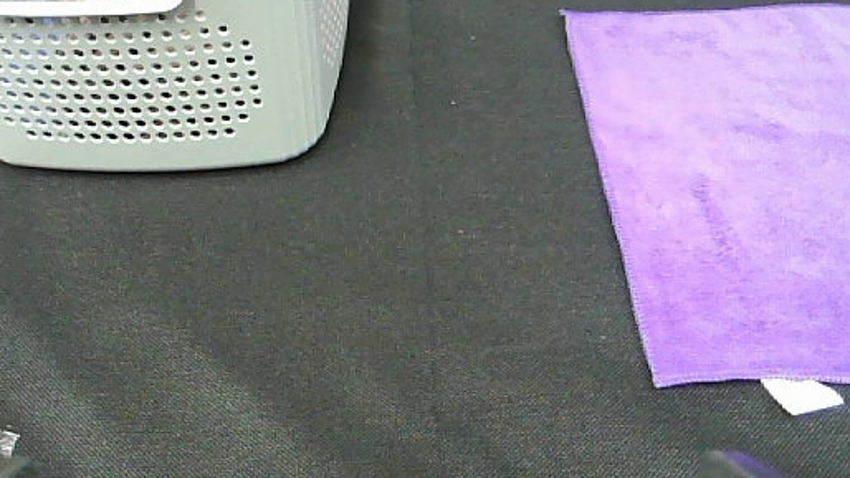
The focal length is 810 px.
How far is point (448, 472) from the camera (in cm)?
38.7
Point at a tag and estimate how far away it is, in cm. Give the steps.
Location: (802, 396)
Edges: (773, 397), (842, 397)
Apparent size = 842 - 773 = 69 px
Physical size ≈ 3.3 cm
Distance from the camera = focal length × physical size / apparent size = 810 × 3.3 / 69 = 38.7 cm
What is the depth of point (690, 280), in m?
0.454
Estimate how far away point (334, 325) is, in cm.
44.5
